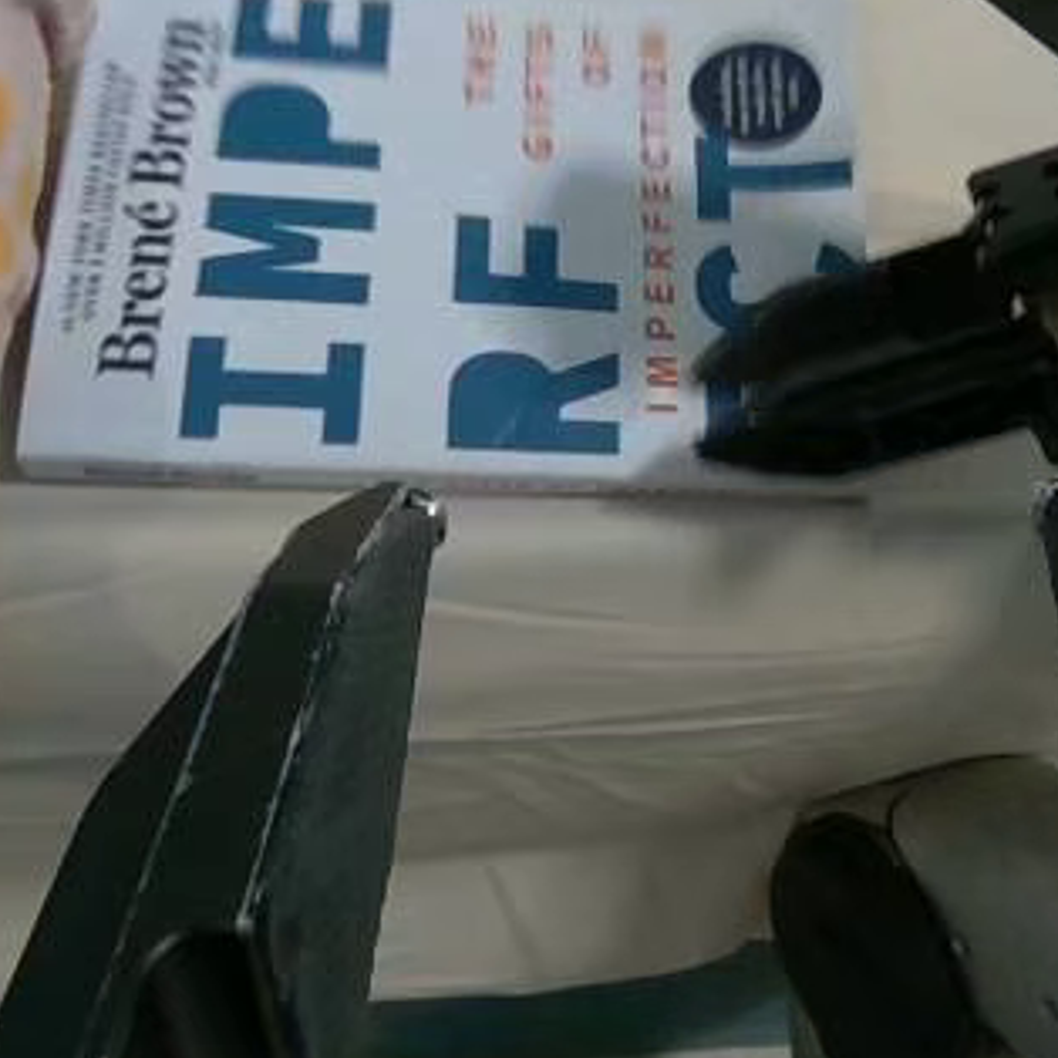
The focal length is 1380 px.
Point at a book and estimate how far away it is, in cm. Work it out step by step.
Location: (389, 220)
Endpoints: (57, 205), (850, 259)
Apparent span = √((850 - 57)² + (259 - 205)²) = 795 px
Real span ≈ 18.8 cm
Distance from the camera = focal length × real span / apparent span = 1380 × 18.8 / 795 = 32.6 cm
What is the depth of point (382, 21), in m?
0.349
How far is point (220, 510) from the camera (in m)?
0.295
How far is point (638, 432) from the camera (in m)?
0.313
